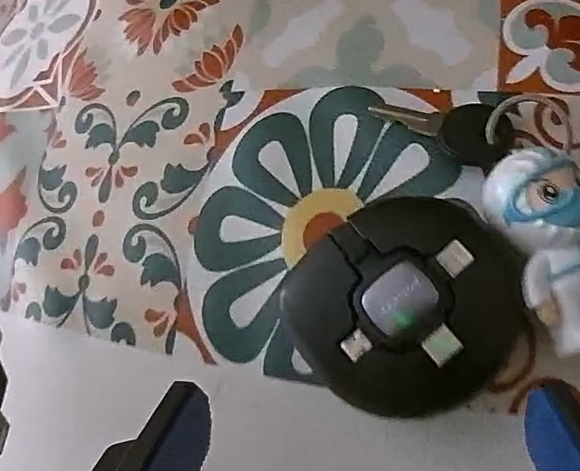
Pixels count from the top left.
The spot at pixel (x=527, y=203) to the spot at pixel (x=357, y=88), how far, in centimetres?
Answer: roughly 7.4 centimetres
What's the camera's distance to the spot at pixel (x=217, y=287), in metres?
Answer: roughly 0.168 metres
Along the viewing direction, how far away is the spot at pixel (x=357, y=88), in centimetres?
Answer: roughly 16.9 centimetres
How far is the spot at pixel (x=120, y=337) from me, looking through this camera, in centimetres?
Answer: roughly 17.8 centimetres
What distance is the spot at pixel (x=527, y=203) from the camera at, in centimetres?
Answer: roughly 11.5 centimetres
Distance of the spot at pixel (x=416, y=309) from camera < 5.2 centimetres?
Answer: no
